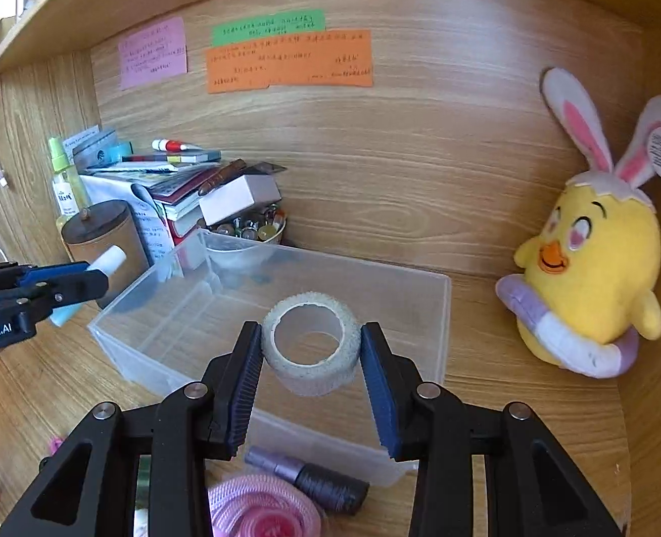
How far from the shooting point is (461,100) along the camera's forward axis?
263 millimetres

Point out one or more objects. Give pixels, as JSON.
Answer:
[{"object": "white tape roll", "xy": [313, 342]}, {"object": "bin", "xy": [436, 324]}]

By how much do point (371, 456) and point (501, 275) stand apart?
0.302 metres

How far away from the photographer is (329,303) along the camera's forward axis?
127 millimetres

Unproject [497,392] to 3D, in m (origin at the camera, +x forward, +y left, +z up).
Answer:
(0.233, -0.149, -0.110)

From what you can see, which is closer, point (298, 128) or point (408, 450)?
point (408, 450)

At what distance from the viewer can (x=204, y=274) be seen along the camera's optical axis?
334 mm

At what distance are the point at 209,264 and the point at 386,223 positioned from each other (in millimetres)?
213

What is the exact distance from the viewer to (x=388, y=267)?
10.31 inches

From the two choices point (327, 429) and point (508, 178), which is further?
point (508, 178)

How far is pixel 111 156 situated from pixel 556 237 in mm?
586

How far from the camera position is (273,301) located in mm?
331

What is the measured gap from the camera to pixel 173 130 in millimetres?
378

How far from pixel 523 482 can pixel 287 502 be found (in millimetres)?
150

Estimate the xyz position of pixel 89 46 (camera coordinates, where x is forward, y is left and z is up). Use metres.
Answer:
(0.294, 0.388, 0.363)

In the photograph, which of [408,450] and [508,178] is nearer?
[408,450]

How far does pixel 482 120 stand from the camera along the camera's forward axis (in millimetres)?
266

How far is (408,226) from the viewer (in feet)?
1.185
